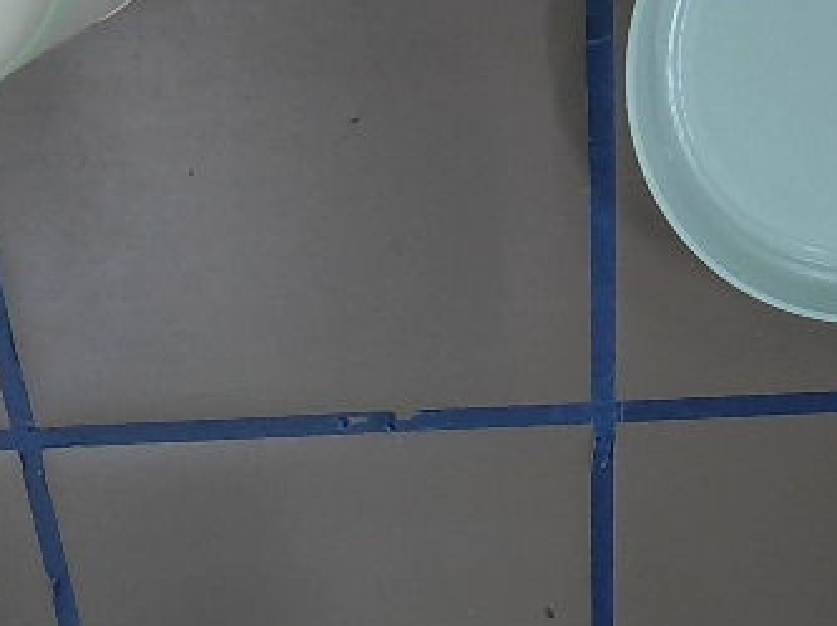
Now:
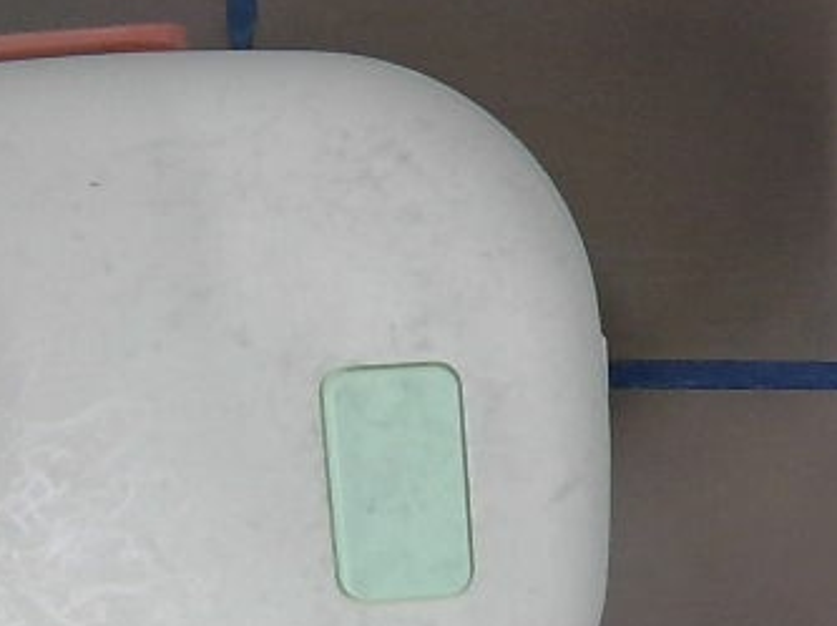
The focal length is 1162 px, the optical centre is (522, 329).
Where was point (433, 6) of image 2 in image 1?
out of view
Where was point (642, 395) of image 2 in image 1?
out of view
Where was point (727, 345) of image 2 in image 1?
out of view
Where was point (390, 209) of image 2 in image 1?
out of view
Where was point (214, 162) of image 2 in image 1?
out of view
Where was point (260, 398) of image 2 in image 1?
out of view
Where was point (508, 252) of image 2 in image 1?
out of view
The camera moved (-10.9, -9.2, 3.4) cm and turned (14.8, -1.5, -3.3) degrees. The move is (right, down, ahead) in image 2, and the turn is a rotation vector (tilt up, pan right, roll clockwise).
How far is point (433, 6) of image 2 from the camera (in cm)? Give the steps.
In image 1: out of view, so can't triangulate
Depth: about 38.4 cm
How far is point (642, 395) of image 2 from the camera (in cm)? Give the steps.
In image 1: out of view, so can't triangulate
Depth: about 40.2 cm
